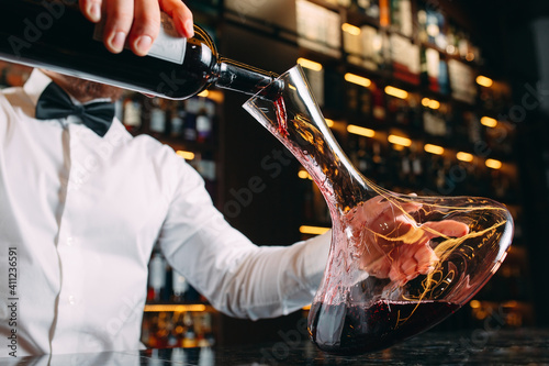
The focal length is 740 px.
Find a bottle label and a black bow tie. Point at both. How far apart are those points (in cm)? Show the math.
Bottle label: pixel (161, 42), depth ≈ 64.1 cm
Black bow tie: pixel (67, 108), depth ≈ 109.5 cm
Difference in the image plane ≈ 20.8 cm
Depth difference = 109.5 - 64.1 = 45.4 cm
Distance = sqrt(difference in the image plane^2 + depth difference^2) = sqrt(20.8^2 + 45.4^2) = 49.9 cm
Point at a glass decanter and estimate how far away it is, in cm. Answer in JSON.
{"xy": [382, 237], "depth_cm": 64.4}
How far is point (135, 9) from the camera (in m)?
0.613
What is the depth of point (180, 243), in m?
1.166
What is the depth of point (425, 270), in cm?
63.4
